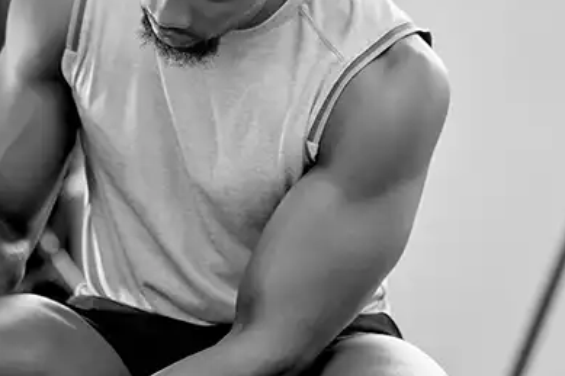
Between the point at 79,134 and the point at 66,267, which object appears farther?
the point at 66,267

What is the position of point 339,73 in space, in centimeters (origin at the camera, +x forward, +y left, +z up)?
(281, -5, 10)

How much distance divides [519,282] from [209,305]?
12.6 ft

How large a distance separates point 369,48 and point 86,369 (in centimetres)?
38

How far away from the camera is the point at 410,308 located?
686 centimetres

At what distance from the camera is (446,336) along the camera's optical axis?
6.84 meters

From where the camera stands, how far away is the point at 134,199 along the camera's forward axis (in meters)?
2.95

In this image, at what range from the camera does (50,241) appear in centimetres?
599

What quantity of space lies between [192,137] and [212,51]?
0.09 meters

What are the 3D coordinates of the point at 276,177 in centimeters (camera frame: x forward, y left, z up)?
(285, 1, 1)

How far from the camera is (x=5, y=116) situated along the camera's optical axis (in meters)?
2.96

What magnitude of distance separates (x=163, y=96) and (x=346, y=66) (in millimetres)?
199

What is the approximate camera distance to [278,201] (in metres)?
2.88

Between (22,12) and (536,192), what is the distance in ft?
12.5

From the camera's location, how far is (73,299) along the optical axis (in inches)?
123

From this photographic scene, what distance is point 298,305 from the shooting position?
8.79 feet

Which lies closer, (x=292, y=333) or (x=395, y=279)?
(x=292, y=333)

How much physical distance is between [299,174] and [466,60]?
153 inches

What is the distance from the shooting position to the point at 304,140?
2818 millimetres

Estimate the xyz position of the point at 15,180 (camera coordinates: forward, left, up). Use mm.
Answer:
(2960, 249, 7)
